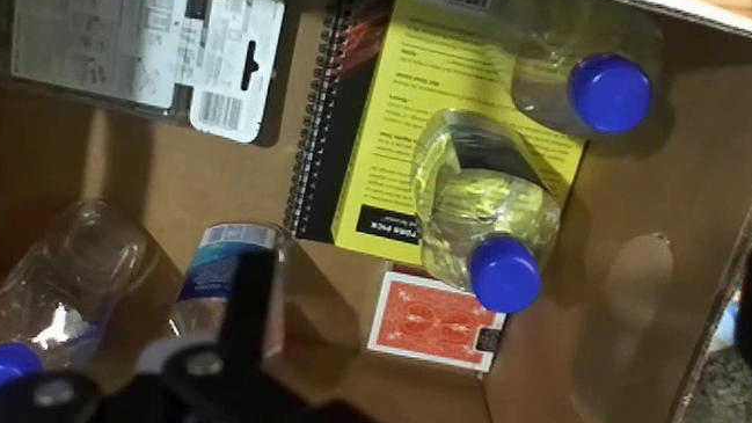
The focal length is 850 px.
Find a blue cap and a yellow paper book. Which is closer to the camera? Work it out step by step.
Blue cap: pixel (607, 80), depth ≈ 32.7 cm
Yellow paper book: pixel (442, 71), depth ≈ 51.3 cm
Compare the depths: 32.7 < 51.3
Closer to the camera: blue cap
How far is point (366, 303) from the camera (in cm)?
61.0
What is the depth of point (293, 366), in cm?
58.5
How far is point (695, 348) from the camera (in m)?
0.34
